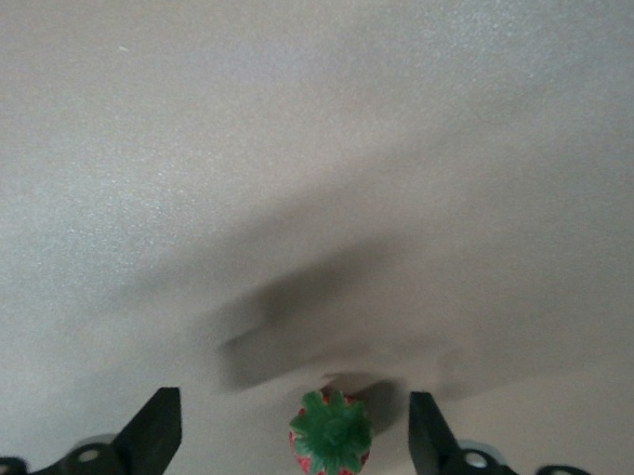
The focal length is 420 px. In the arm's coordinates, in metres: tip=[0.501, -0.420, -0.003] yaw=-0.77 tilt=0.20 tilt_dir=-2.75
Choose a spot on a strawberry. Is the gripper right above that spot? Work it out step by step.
Strawberry: pixel (331, 433)
Going straight down, the gripper lands at: (295, 417)
Offset right in the image ≈ 0.016 m
Offset up in the image ≈ 0.008 m, after correcting for the viewing angle (in raw pixels, the point is below the landing spot)
Image right, in the arm's axes = (cos(yaw), sin(yaw)) = (cos(-0.77), sin(-0.77)) = (0.718, -0.696)
Image up, in the arm's axes = (-sin(yaw), cos(yaw)) = (0.696, 0.718)
Move = offset right * image right + offset up * image up = 0.016 * (0.718, -0.696) + 0.008 * (0.696, 0.718) = (0.017, -0.005) m
Target = tip + move = (0.501, -0.420) + (0.017, -0.005) = (0.518, -0.425) m
Length of the move = sqrt(0.017^2 + (-0.005)^2) = 0.018 m
Lined up (within 0.02 m)? 0.018 < 0.02, so yes
